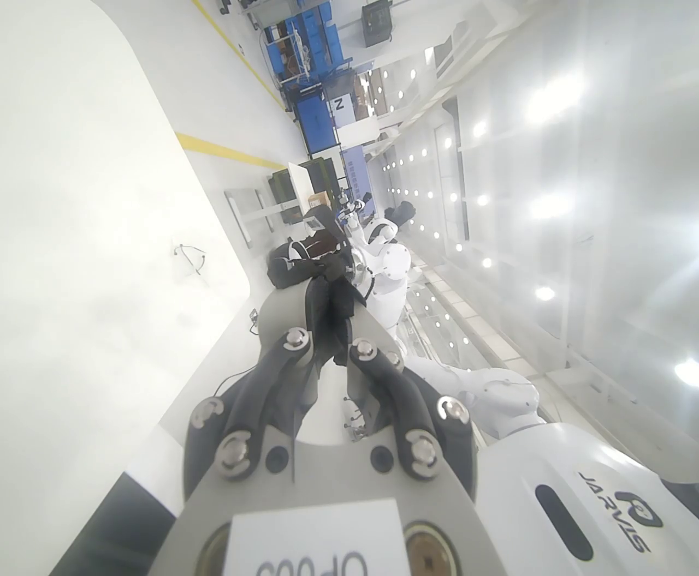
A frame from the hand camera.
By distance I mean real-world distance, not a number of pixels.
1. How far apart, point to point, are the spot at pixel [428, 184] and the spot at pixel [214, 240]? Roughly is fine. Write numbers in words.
seven hundred fifty-two centimetres
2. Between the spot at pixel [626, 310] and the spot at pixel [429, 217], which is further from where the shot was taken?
the spot at pixel [429, 217]
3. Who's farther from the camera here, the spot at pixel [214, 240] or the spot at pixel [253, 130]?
the spot at pixel [253, 130]
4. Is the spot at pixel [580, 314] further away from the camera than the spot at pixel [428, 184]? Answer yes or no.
no
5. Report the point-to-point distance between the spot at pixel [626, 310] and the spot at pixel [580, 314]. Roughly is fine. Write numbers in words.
sixty-five centimetres
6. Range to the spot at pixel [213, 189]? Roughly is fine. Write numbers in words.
one hundred ninety-two centimetres
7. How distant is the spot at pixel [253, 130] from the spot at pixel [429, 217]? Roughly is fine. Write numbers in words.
five hundred fifty centimetres
